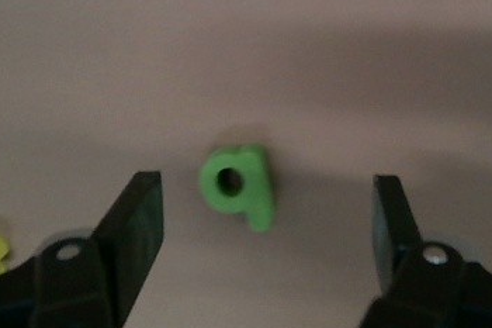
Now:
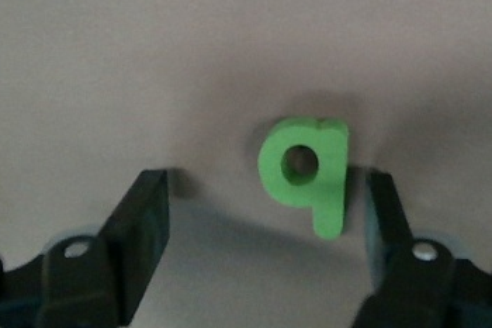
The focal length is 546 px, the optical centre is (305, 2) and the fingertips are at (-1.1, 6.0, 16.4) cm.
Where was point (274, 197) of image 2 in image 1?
[216, 208]
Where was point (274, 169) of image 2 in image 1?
[212, 188]
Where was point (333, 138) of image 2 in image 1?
[250, 159]
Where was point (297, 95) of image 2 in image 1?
[221, 130]
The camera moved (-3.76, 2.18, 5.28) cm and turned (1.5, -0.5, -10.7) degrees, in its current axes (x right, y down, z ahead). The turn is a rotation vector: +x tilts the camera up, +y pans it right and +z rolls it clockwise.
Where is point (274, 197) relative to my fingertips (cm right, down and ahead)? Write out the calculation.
Match in image 1: (216, 208)
Lens distortion: small
Without the rotation = (216, 208) rotated by (-1.5, 0.5, 10.7) degrees = (182, 204)
Parallax in x = 182 − 274 = -92 px
Pixels from centre = 182 − 305 = -123 px
Depth = (focal length × move right − pixels from centre × move ahead) ÷ parallax = (546 × (-3.76) − (-123) × 5.28) ÷ (-92) = (-2052.96 − (-649.44)) ÷ (-92) = -1403.52 ÷ (-92) = 15.3 cm
Right of the camera = (x − centre x) × depth ÷ focal length = (274 − 305) × 15.3 ÷ 546 = -0.9 cm
Down from the camera = (y − centre y) × depth ÷ focal length = (197 − 2) × 15.3 ÷ 546 = 5.5 cm
From the fingertips = (right, down, depth) − fingertips = (-0.9, 5.5, 15.3) − (-1.1, 6.0, 16.4) = (0.2, -0.5, -1.1) cm
Is that point where the fingertips would close? yes
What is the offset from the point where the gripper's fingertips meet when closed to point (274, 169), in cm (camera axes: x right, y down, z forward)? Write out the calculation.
Match in image 1: (212, 188)
Lens distortion: small
Without the rotation = (212, 188) rotated by (-1.5, 0.5, 10.7) degrees = (182, 183)
Parallax in x = 182 − 274 = -92 px
Pixels from centre = 182 − 305 = -123 px
Depth = (focal length × move right − pixels from centre × move ahead) ÷ parallax = (546 × (-3.76) − (-123) × 5.28) ÷ (-92) = (-2052.96 − (-649.44)) ÷ (-92) = -1403.52 ÷ (-92) = 15.3 cm
Right of the camera = (x − centre x) × depth ÷ focal length = (274 − 305) × 15.3 ÷ 546 = -0.9 cm
Down from the camera = (y − centre y) × depth ÷ focal length = (169 − 2) × 15.3 ÷ 546 = 4.7 cm
From the fingertips = (right, down, depth) − fingertips = (-0.9, 4.7, 15.3) − (-1.1, 6.0, 16.4) = (0.2, -1.3, -1.1) cm
Is that point where the fingertips would close? maybe
